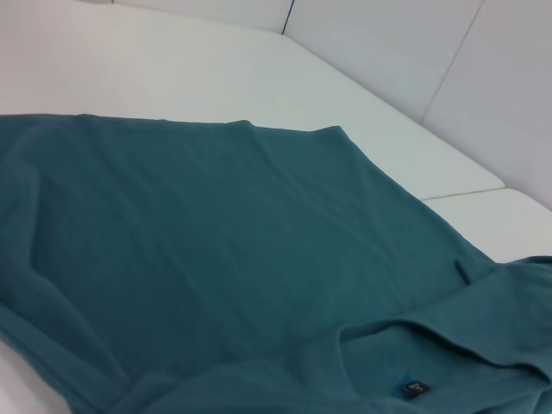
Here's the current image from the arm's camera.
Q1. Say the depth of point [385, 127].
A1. 84 centimetres

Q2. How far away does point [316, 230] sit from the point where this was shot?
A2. 49 centimetres

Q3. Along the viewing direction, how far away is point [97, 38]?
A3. 72 centimetres

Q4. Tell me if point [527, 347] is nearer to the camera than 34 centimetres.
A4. Nope

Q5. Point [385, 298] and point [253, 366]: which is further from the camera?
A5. Point [385, 298]

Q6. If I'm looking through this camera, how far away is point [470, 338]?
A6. 42 centimetres

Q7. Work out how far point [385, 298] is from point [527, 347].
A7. 12 centimetres

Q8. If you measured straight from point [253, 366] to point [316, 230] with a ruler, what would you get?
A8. 19 centimetres

